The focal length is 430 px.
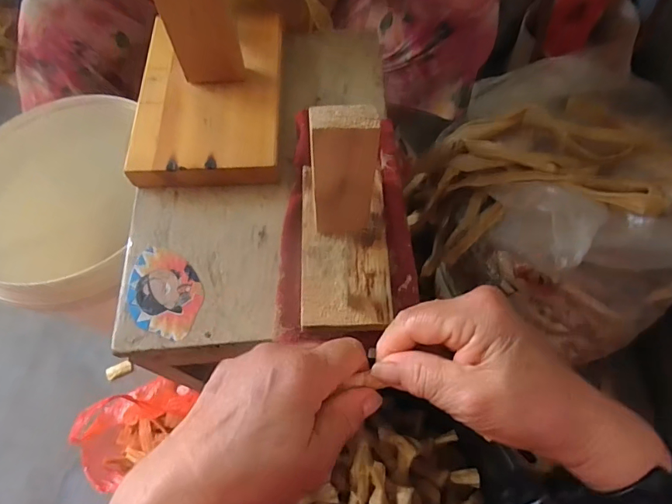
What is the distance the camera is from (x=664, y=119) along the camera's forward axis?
0.64 metres

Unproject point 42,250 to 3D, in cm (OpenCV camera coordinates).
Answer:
(-43.5, -0.3, 63.9)

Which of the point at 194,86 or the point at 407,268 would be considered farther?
the point at 194,86

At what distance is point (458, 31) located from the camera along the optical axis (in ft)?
1.68

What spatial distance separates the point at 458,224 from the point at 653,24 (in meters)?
0.44

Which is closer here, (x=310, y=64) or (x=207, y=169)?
(x=207, y=169)

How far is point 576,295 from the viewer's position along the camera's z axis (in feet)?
1.76

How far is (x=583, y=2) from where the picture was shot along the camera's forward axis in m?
0.78

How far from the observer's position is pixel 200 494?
181mm

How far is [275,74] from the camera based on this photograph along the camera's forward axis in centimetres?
42.3

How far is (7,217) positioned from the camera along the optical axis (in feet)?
1.90

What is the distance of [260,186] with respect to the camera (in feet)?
1.30

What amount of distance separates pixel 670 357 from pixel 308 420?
66.6 cm

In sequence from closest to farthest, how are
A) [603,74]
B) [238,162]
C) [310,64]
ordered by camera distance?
[238,162], [310,64], [603,74]

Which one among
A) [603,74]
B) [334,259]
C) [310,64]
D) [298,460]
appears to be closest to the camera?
[298,460]

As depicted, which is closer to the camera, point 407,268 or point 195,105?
point 407,268

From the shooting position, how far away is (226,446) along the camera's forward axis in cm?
19.1

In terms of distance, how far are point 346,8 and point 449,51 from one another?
0.17 m

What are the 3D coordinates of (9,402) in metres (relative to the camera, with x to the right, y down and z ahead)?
(-0.535, 0.246, 0.708)

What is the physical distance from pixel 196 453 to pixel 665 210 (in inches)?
24.04

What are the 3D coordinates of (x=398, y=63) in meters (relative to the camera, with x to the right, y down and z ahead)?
(0.082, -0.248, 0.567)

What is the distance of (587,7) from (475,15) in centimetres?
43.2

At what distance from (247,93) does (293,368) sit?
11.69 inches
